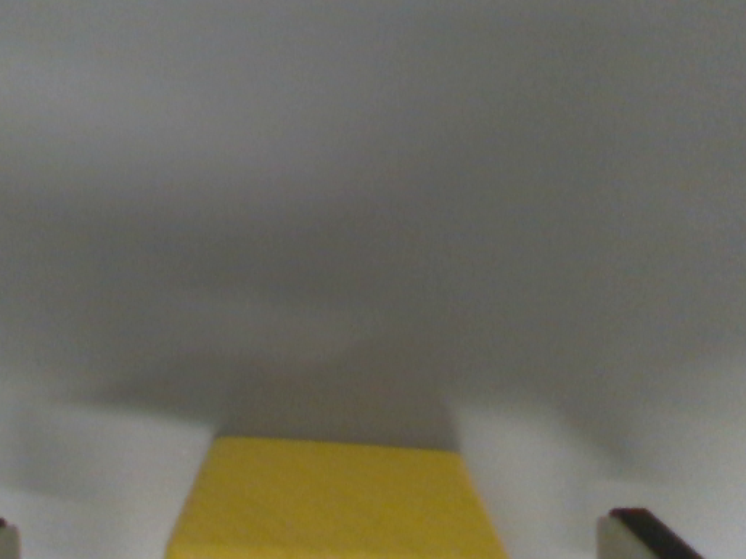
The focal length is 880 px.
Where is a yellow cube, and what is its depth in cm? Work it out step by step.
Pixel: (269, 500)
Endpoints: (189, 498), (478, 498)
Size in pixels = 478 - 189 = 289 px
Physical size ≈ 4.6 cm
Distance = focal length × physical size / size in pixels = 880 × 4.6 / 289 = 14.0 cm
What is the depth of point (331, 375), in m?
0.152
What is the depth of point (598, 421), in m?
0.153
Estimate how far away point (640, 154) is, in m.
0.149
